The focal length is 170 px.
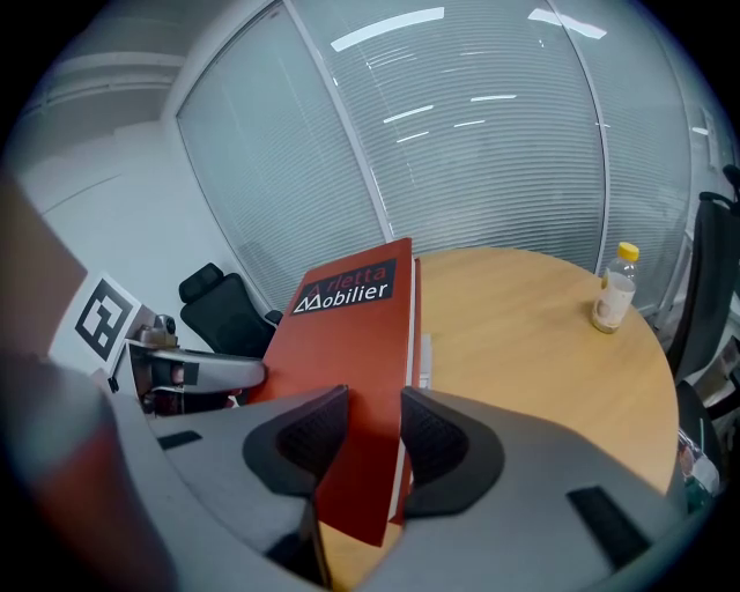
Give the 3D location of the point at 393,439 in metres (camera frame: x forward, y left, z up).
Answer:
(0.094, -0.014, -0.091)

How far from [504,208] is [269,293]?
4.862ft

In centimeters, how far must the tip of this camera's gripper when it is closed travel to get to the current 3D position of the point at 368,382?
1.1

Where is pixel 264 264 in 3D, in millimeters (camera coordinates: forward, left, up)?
(1040, 711, 228)

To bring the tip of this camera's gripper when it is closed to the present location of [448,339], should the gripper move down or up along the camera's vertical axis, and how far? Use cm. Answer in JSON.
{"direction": "down", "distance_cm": 3.4}

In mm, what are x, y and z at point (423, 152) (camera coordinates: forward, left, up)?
(548, -204, 573)

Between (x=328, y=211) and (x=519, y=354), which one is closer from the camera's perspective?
(x=519, y=354)

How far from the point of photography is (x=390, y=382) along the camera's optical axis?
110 mm

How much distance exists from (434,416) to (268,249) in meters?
1.169

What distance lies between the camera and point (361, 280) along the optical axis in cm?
16.1

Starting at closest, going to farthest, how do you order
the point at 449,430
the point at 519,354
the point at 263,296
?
the point at 449,430, the point at 519,354, the point at 263,296

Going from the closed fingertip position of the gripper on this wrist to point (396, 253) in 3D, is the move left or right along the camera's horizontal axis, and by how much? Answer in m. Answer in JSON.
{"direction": "right", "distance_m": 0.030}

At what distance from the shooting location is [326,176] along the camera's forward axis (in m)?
0.678

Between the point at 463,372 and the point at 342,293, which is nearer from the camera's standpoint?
the point at 342,293

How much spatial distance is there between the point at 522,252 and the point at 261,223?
126.9 cm

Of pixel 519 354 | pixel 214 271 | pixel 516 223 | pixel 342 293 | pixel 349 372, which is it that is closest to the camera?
pixel 349 372

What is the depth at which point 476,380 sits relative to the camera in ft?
0.823

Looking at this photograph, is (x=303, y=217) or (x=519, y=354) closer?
(x=519, y=354)

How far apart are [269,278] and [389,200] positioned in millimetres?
919

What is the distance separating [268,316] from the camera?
3.450ft

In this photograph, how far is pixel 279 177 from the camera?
70.6cm

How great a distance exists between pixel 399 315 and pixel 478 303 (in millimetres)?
366

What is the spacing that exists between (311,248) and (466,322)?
32.83 inches

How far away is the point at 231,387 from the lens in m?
0.121

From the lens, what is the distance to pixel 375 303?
0.467 ft

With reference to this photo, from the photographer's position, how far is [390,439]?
0.308 ft

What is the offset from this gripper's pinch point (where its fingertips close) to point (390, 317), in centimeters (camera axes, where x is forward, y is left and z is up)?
(2.5, -2.1, 3.9)
